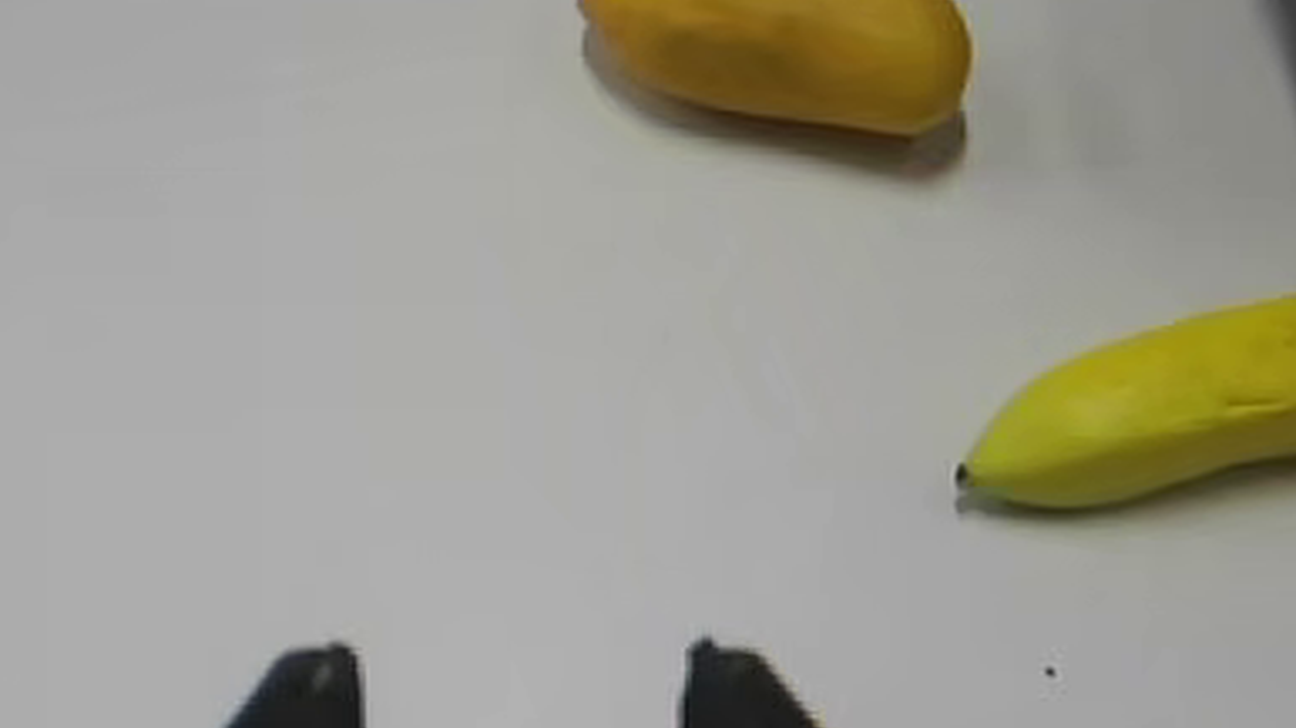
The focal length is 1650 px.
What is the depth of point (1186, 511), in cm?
36.9
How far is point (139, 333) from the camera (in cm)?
41.7
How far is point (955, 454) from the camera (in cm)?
38.2
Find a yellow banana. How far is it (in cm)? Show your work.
Position in the image: (1267, 394)
Endpoints: (1246, 307), (1260, 464)
Size in the image = √((1260 - 1246)² + (464 - 307)²) = 158 px
Physical size ≈ 3.4 cm
Distance from the camera = focal length · physical size / size in the image = 1650 · 3.4 / 158 = 35.5 cm
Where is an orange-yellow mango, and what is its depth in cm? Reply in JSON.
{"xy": [777, 11], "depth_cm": 41.4}
